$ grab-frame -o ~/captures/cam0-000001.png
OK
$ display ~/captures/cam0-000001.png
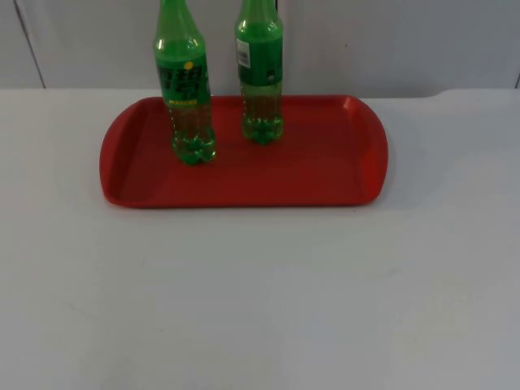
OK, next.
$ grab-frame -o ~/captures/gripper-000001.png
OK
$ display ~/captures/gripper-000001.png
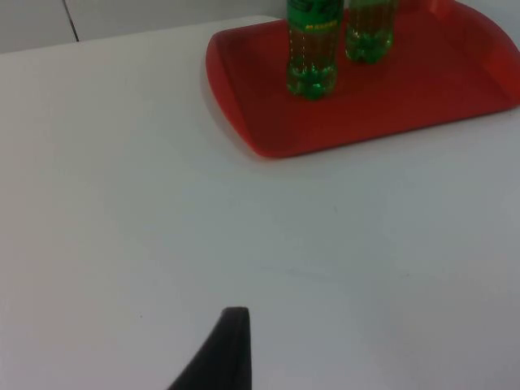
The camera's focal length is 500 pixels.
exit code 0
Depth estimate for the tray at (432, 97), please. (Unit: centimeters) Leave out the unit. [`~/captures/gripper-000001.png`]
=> 61.5
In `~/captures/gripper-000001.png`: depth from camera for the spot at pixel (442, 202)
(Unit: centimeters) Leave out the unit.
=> 51.3
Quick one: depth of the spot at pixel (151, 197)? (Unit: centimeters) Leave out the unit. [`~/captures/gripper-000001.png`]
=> 52.3
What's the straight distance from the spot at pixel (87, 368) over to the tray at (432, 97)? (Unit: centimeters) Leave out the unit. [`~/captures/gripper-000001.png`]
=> 48.4
